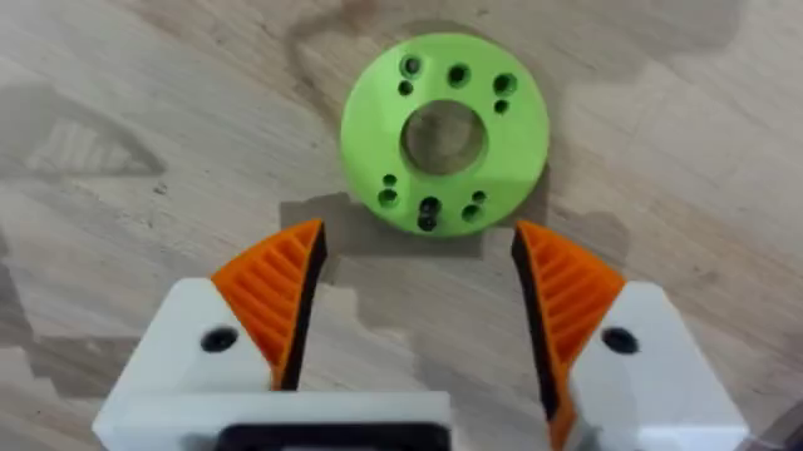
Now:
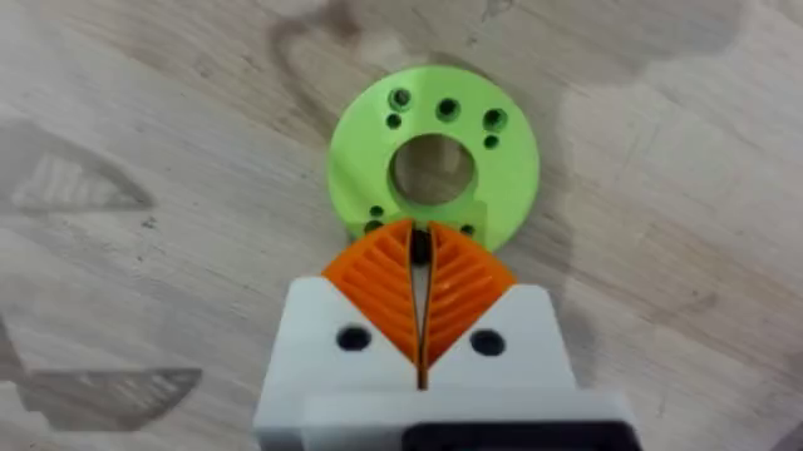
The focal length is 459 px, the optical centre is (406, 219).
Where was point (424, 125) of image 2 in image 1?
[435, 92]
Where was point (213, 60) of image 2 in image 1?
[229, 27]
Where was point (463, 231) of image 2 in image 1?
[472, 199]
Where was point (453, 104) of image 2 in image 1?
[463, 69]
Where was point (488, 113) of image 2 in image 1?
[498, 78]
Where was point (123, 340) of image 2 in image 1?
[132, 307]
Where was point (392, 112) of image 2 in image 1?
[403, 79]
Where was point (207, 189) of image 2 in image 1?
[219, 156]
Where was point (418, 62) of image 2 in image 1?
[428, 29]
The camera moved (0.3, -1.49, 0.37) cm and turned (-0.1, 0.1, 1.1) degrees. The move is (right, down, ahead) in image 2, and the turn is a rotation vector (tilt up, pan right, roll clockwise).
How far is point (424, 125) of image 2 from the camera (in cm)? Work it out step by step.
Match in image 1: (435, 92)
Lens distortion: small
With the camera's turn undone = (435, 92) rotated by (0.1, -0.1, -1.1) degrees = (432, 91)
Parallax in y = 91 - 125 = -34 px
Pixels from centre = 91 - 219 = -128 px
Depth = (focal length * move down - pixels from centre * move ahead) / parallax = (459 * (-1.49) - (-128) * 0.37) / (-34) = (-683.91 - (-47.36)) / (-34) = -636.55 / (-34) = 18.7 cm
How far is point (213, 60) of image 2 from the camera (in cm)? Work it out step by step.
Match in image 1: (229, 27)
Lens distortion: small
With the camera's turn undone = (229, 27) rotated by (0.1, -0.1, -1.1) degrees = (224, 29)
Parallax in y = 29 - 60 = -31 px
Pixels from centre = 29 - 219 = -190 px
Depth = (focal length * move down - pixels from centre * move ahead) / parallax = (459 * (-1.49) - (-190) * 0.37) / (-31) = (-683.91 - (-70.3)) / (-31) = -613.61 / (-31) = 19.8 cm
